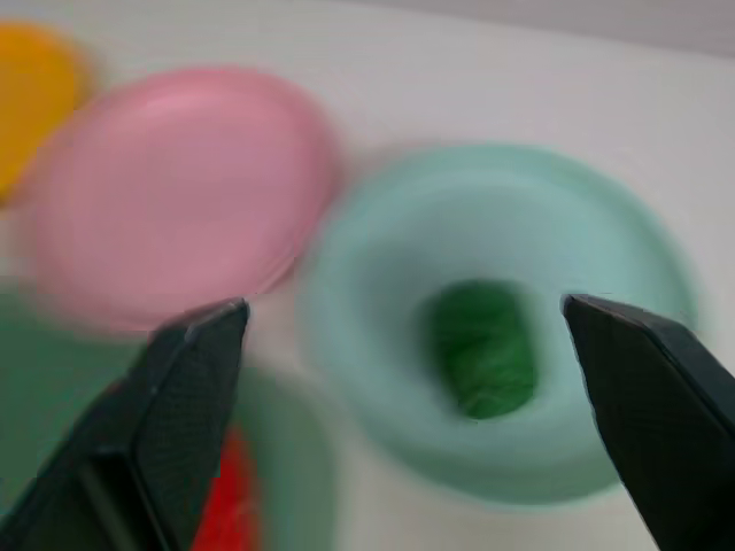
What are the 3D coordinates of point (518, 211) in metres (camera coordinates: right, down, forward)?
(0.095, -0.038, 0.275)

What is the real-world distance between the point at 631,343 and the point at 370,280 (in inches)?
7.40

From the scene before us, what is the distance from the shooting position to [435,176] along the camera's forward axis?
0.284 m

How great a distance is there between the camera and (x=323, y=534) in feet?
0.676

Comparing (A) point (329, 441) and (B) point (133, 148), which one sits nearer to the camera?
(A) point (329, 441)

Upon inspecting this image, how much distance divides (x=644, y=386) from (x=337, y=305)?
0.608 ft

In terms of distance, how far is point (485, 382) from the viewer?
200mm

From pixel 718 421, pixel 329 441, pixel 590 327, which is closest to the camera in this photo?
pixel 718 421

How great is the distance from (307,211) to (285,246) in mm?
26

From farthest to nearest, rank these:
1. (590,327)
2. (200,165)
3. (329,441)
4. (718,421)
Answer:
(200,165) → (329,441) → (590,327) → (718,421)

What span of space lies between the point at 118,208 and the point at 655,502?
31.9 centimetres

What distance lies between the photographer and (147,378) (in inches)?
2.50

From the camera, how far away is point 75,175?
30.5 cm

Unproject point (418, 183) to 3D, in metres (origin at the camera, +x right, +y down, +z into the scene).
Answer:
(0.036, -0.057, 0.283)

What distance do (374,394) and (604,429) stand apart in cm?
15.1

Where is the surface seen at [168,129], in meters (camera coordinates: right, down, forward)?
(-0.139, -0.105, 0.324)

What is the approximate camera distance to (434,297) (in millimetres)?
255

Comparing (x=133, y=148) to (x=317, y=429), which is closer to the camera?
(x=317, y=429)

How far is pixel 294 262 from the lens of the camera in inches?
10.50

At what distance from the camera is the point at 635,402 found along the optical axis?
0.075 meters

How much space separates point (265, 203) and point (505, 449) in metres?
0.197

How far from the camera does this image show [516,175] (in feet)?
0.916

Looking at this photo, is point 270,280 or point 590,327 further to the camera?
point 270,280
